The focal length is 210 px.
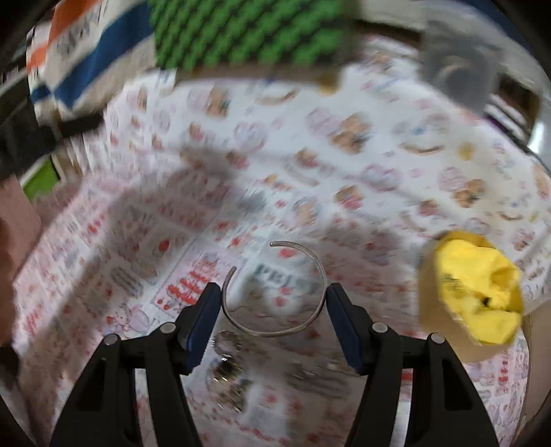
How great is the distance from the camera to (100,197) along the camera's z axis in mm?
236

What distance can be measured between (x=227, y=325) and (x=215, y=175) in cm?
18.0

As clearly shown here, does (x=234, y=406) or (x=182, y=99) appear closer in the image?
(x=234, y=406)

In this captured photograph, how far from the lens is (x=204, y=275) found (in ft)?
0.532

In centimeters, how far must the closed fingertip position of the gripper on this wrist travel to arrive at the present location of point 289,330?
3.3

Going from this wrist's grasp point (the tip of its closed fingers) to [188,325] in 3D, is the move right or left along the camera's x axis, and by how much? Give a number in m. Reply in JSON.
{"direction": "left", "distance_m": 0.035}

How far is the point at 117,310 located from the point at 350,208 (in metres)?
0.242

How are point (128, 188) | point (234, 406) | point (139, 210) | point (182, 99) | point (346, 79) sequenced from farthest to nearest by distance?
point (128, 188)
point (139, 210)
point (182, 99)
point (346, 79)
point (234, 406)

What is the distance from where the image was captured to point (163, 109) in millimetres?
203

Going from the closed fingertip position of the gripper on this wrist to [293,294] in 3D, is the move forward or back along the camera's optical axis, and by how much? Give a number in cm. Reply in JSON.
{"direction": "forward", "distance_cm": 2.5}

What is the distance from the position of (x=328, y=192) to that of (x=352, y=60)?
0.137 meters

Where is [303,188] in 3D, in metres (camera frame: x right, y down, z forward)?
(0.032, -0.047, 0.225)

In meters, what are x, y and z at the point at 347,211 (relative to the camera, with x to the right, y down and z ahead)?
(0.076, -0.021, 0.207)

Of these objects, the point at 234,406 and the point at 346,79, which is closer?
the point at 234,406

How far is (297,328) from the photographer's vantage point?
134 millimetres

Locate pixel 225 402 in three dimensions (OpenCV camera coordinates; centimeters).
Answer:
(-3.1, 10.9, 10.0)

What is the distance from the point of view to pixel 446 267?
136 millimetres

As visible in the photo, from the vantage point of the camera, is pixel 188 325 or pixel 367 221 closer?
pixel 188 325

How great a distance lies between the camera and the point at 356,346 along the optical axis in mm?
65

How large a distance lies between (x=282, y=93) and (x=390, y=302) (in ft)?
0.643

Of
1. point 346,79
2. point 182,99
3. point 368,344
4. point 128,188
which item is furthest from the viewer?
point 128,188

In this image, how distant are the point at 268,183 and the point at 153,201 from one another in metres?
0.137

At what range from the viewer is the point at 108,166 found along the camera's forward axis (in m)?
0.369

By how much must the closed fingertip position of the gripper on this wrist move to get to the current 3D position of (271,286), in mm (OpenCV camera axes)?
(-3, 5, 29)

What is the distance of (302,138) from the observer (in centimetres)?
17.6

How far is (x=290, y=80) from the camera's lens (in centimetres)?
13.9

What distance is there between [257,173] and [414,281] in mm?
202
